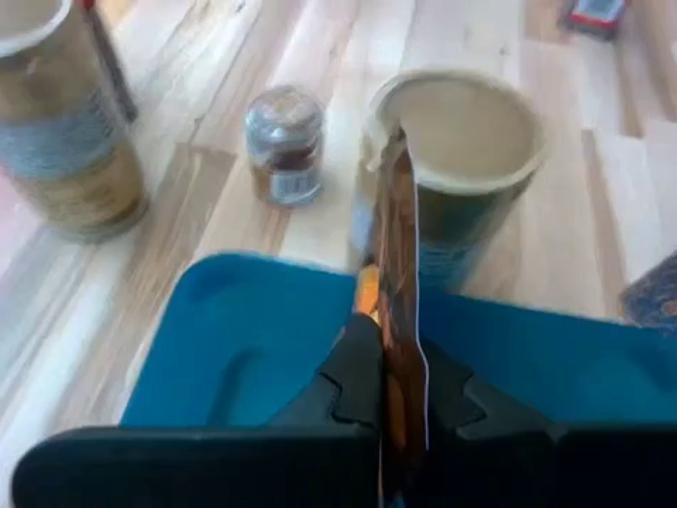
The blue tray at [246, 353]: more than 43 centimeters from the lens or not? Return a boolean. false
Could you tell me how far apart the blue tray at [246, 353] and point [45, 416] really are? approx. 9.2 centimeters
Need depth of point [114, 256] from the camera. approx. 24.6 centimeters
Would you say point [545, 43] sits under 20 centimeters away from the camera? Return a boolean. false
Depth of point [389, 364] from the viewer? approx. 8.3 centimeters
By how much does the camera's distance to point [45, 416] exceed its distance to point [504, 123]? approx. 2.9 centimeters
